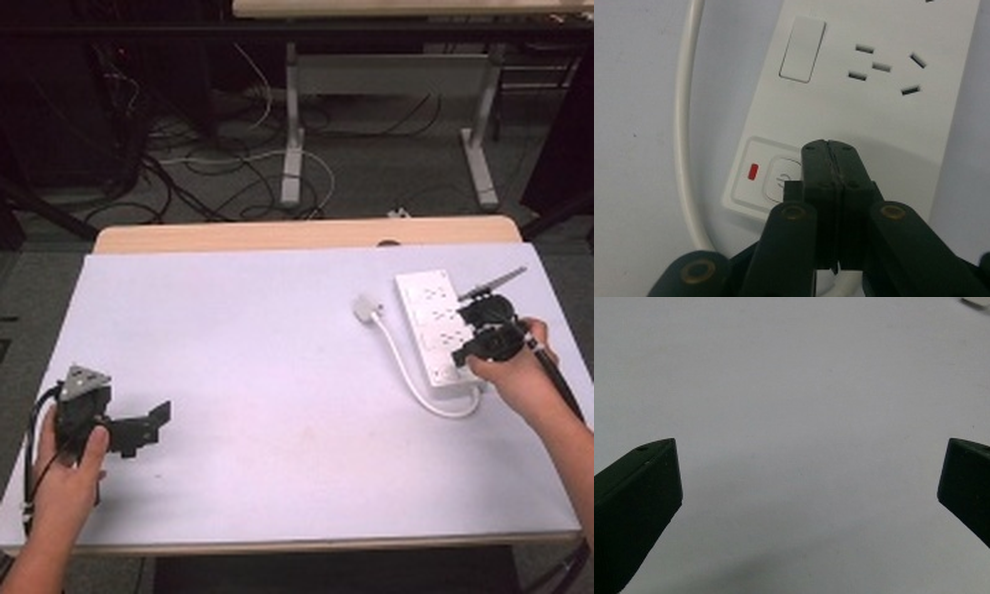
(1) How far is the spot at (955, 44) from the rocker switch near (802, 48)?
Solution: 6.4 cm.
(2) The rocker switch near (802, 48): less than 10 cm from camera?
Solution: Nope.
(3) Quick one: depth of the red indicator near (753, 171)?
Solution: 12.5 cm.
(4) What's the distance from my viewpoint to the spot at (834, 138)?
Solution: 12.4 cm.
